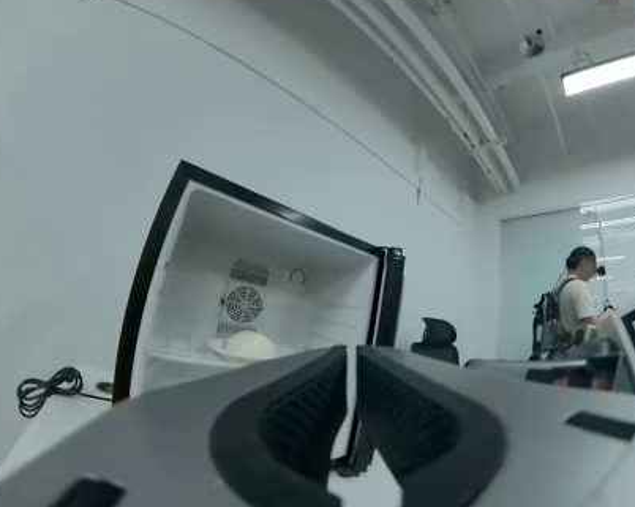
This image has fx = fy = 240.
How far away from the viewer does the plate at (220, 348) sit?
~386 mm
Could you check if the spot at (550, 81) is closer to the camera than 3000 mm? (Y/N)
Y
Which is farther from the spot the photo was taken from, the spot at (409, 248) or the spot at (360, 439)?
The spot at (409, 248)
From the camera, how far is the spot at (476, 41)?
~1301 mm
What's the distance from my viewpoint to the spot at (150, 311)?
~271 mm
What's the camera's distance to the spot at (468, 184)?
~2507 mm
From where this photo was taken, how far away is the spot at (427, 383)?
~68 mm
